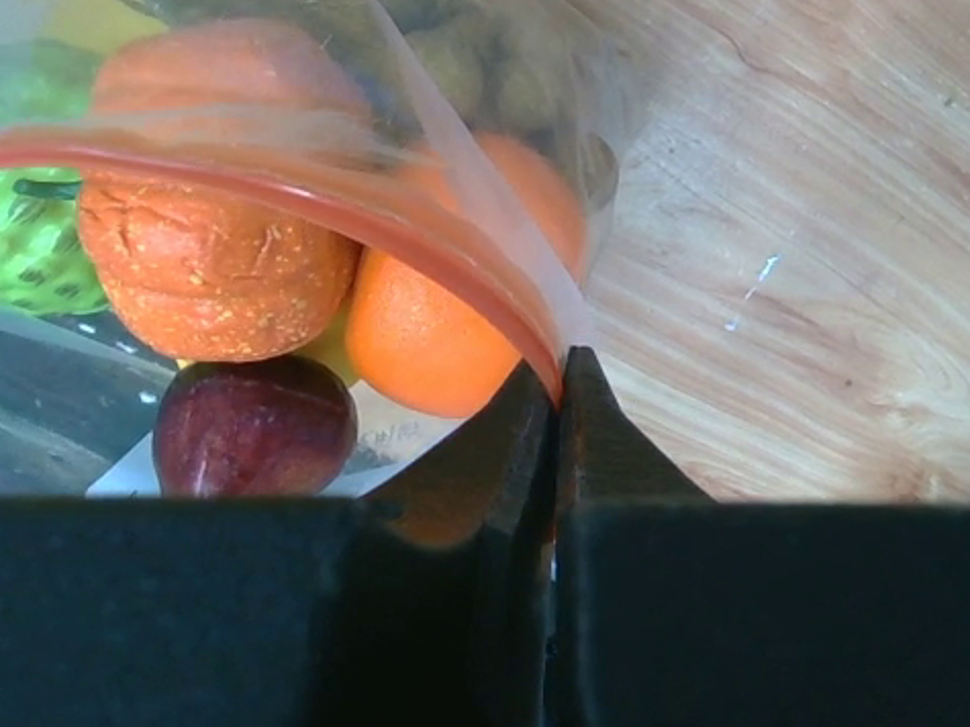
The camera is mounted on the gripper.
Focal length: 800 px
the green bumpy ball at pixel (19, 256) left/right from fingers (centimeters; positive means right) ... -13.3
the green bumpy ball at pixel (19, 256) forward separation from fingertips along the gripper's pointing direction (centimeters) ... 4.2
